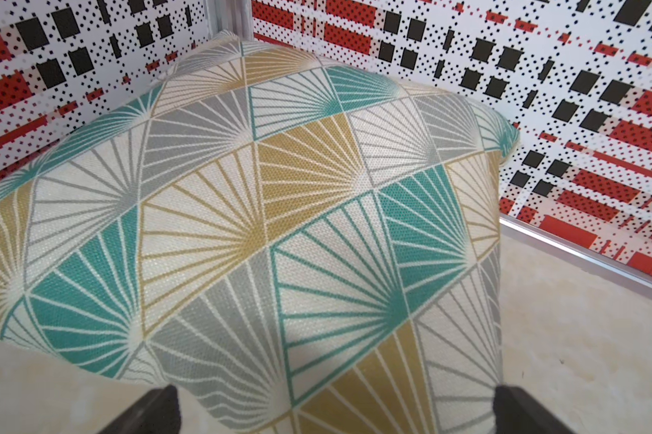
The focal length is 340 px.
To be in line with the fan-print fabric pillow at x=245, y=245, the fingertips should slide 46 mm left.
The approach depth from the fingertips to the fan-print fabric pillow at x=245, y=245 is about 91 mm.
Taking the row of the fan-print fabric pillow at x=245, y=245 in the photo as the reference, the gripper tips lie below it.
